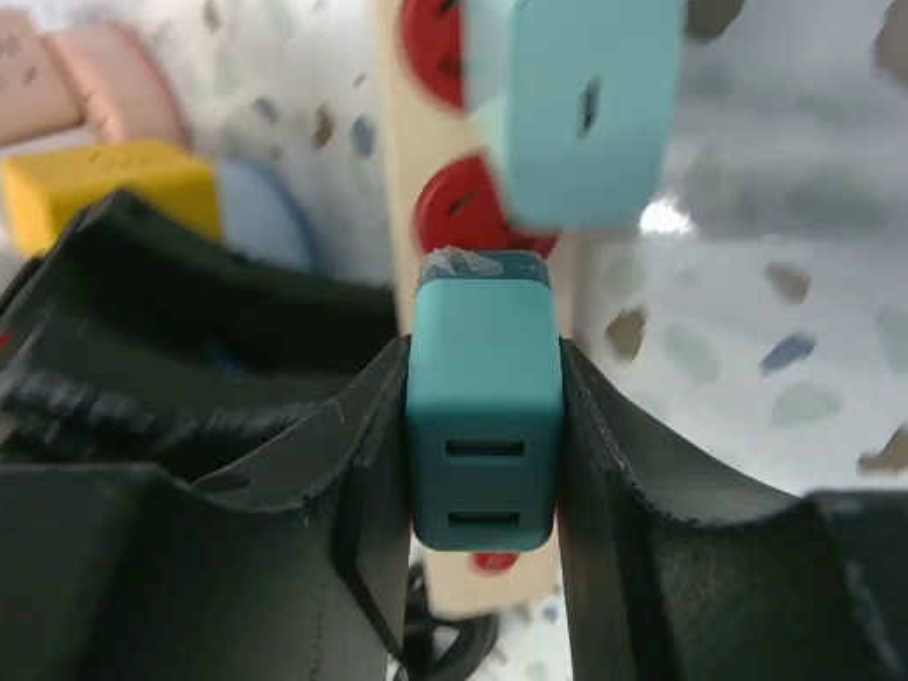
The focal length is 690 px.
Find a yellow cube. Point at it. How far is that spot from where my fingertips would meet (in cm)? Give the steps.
Where the fingertips would meet: at (485, 355), depth ≈ 14.9 cm
Yellow cube: at (46, 184), depth ≈ 22.7 cm
Forward = object depth - fingertip depth = 22.7 - 14.9 = 7.8 cm
Right of the fingertips ≈ -14.8 cm
Down from the fingertips ≈ -4.7 cm
Straight-line distance = sqrt(forward^2 + right^2 + down^2) = sqrt(7.8^2 + (-14.8)^2 + (-4.7)^2) = 17.4 cm
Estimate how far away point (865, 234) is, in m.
0.148
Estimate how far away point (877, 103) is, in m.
0.137
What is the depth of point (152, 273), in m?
0.190
